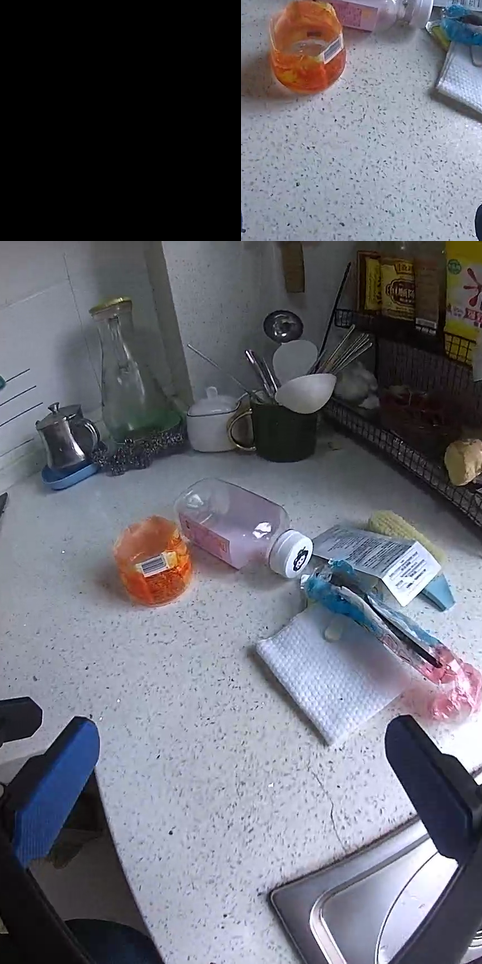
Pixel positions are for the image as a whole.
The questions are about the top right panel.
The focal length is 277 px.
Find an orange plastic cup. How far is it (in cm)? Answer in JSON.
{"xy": [307, 55], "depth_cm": 18.7}
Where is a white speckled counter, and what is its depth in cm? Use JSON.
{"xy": [307, 152], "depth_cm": 21.2}
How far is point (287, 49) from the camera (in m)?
0.193
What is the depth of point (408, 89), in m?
0.241
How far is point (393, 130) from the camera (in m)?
0.224
